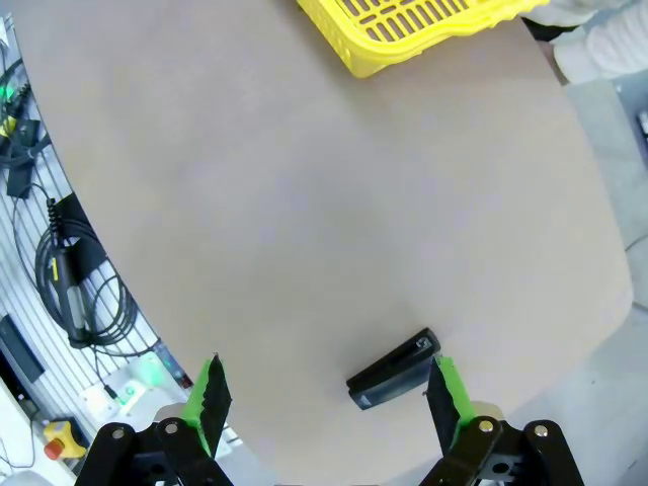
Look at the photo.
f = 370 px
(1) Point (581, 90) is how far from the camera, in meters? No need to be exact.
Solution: Somewhere near 1.21 meters.
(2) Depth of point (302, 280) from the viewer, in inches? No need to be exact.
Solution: Roughly 16 inches from the viewpoint.
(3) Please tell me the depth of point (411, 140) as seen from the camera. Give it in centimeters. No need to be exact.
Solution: Roughly 38 centimeters from the viewpoint.
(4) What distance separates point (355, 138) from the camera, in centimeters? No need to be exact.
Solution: Approximately 38 centimeters.
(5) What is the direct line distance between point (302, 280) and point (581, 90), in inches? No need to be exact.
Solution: Approximately 62 inches.
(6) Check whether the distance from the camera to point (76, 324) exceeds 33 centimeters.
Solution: Yep.
